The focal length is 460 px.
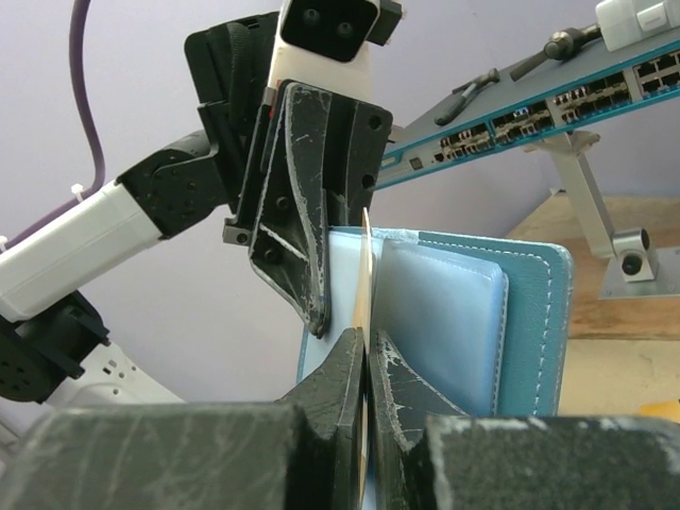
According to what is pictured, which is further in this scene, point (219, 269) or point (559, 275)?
point (219, 269)

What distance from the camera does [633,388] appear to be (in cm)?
47.2

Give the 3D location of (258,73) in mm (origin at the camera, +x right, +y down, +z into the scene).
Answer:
(-50, -114, 295)

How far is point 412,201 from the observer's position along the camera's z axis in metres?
0.872

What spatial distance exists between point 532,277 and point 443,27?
2.792ft

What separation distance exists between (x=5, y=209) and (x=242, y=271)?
13.08 inches

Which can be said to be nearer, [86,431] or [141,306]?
[86,431]

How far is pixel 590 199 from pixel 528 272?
51.4 cm

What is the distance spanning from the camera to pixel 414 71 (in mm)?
833

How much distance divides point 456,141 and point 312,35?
11.45 inches

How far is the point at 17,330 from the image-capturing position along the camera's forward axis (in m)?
0.408

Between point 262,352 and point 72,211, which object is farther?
point 262,352

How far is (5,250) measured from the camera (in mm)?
395

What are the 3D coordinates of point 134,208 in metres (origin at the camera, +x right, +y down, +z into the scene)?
(-0.150, -0.034, 0.350)

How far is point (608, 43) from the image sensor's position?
0.397 meters

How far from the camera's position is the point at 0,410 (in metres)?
0.676

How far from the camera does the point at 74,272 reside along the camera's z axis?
38.3 centimetres
